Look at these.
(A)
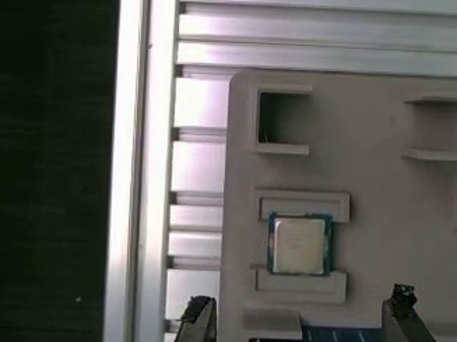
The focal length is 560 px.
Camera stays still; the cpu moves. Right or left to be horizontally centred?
left
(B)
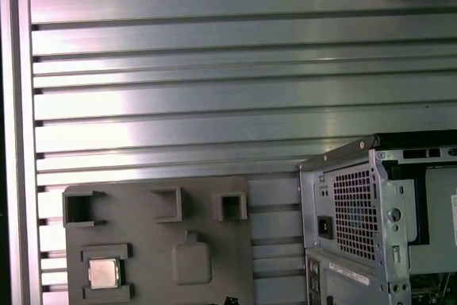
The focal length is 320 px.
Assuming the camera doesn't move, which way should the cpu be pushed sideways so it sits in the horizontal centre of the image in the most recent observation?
right
